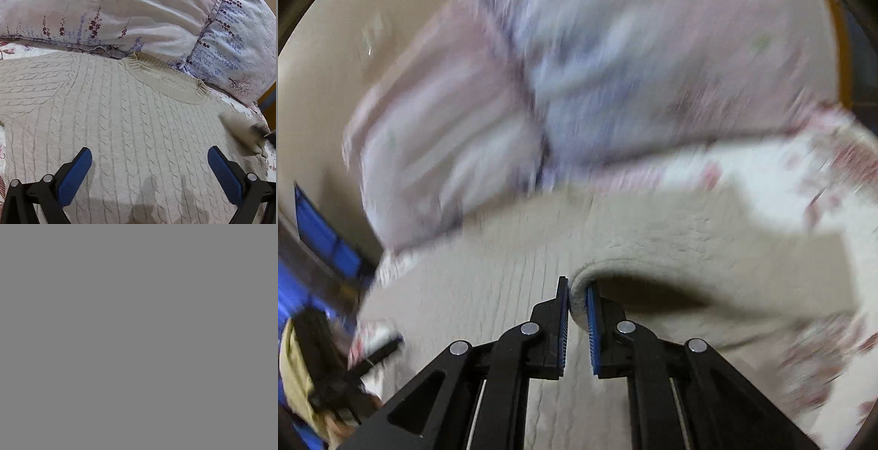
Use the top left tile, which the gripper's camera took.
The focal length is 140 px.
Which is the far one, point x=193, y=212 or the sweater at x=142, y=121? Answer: The sweater at x=142, y=121
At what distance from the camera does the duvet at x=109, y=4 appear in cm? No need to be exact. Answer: 18 cm
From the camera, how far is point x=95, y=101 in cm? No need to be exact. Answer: 19 cm
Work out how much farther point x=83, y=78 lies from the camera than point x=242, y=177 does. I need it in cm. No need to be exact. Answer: 14 cm
